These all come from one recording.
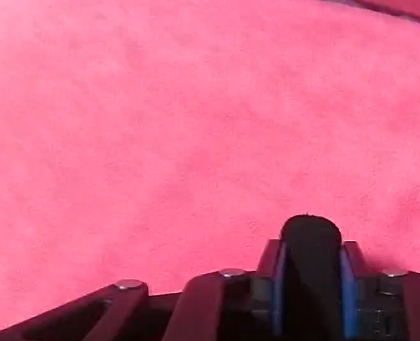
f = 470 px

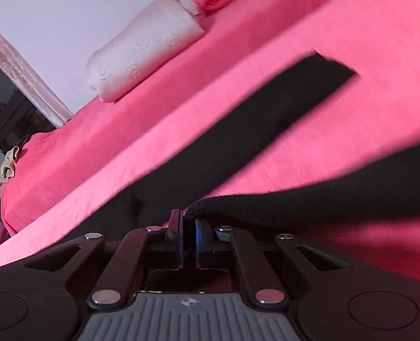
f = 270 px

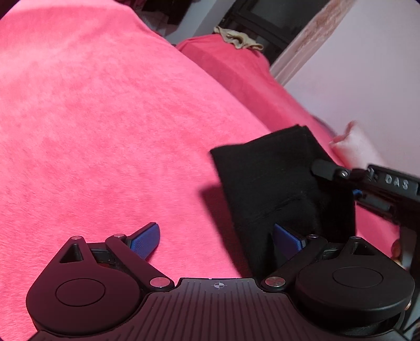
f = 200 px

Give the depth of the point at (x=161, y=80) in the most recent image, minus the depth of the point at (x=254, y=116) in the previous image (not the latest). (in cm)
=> -4.7 cm
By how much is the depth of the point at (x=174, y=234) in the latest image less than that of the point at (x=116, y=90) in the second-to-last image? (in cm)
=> 81.1 cm
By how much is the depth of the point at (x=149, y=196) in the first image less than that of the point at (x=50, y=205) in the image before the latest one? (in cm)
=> 85.9 cm
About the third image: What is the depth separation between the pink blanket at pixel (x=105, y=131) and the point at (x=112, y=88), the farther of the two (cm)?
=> 4.3 cm
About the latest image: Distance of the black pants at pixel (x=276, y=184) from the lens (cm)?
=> 16.6 cm
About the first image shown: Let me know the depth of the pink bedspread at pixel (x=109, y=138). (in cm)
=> 28.4 cm
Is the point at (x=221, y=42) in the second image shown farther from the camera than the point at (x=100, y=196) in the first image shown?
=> Yes
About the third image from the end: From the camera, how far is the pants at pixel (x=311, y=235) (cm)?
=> 13.7 cm
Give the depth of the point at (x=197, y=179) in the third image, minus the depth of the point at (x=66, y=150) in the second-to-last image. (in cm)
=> -85.5 cm
